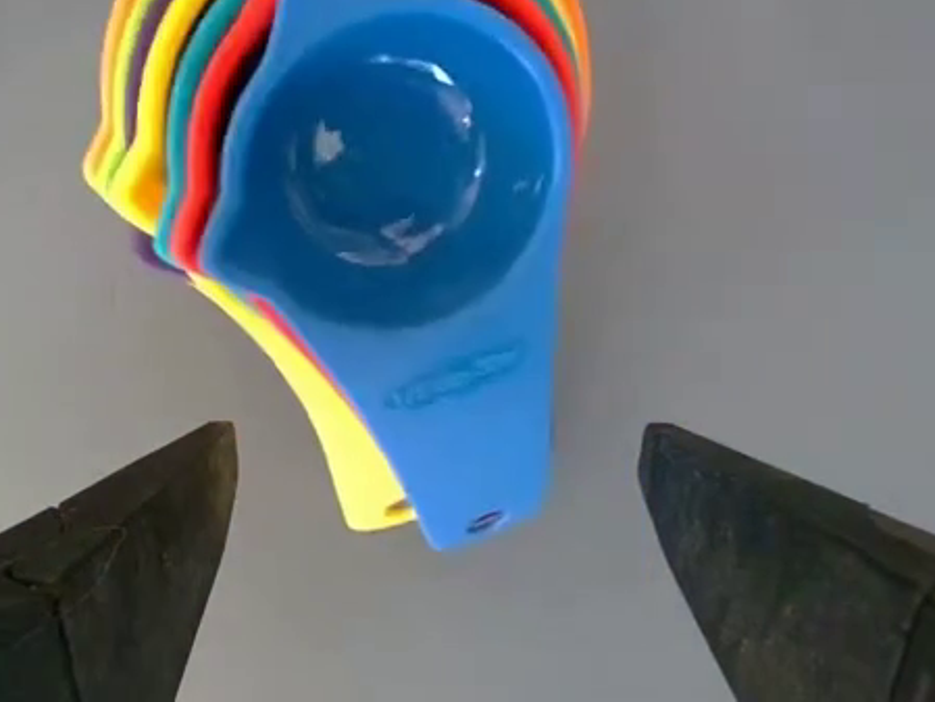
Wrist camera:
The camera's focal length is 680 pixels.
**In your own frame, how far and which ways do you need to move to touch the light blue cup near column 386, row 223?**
left by 0.009 m; up by 0.034 m; forward by 0.017 m

